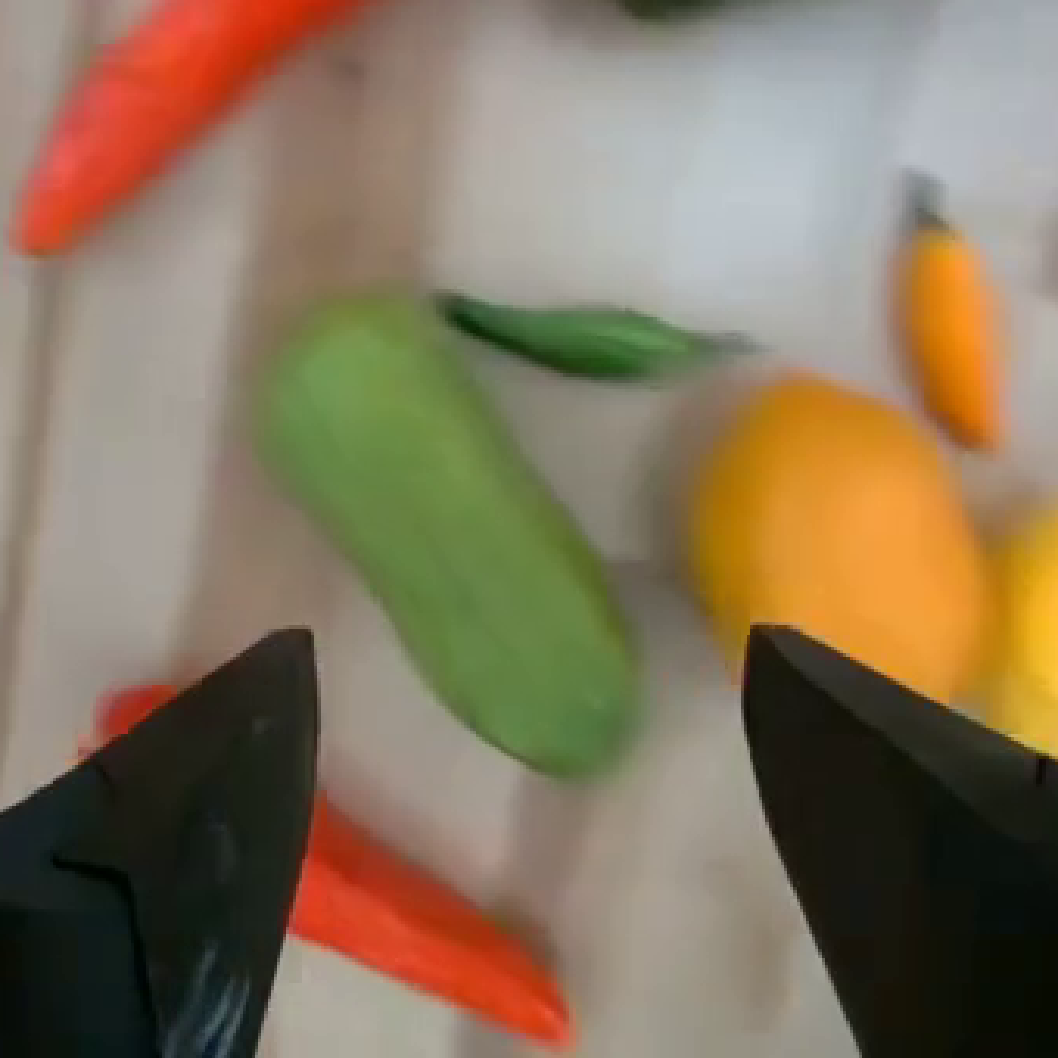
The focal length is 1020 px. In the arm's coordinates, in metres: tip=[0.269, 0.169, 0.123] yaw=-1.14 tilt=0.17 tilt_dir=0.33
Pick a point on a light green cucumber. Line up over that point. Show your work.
Light green cucumber: at (443, 530)
Going straight down, the gripper lands at: (486, 510)
Gap right in the image ≈ -0.008 m
Gap up in the image ≈ -0.004 m
Image right, in the arm's axes = (cos(yaw), sin(yaw)) = (cos(-1.14), sin(-1.14)) = (0.418, -0.909)
Image up, in the arm's axes = (-sin(yaw), cos(yaw)) = (0.909, 0.418)
Move = gap right × image right + gap up × image up = -0.008 × (0.418, -0.909) + (-0.004) × (0.909, 0.418) = (-0.007, 0.006) m
Target = tip + move = (0.269, 0.169) + (-0.007, 0.006) = (0.262, 0.175) m
Distance to move = √((-0.007)² + 0.006²) = 0.009 m
Already lined up (within 0.02 m)? 0.009 < 0.02, so yes
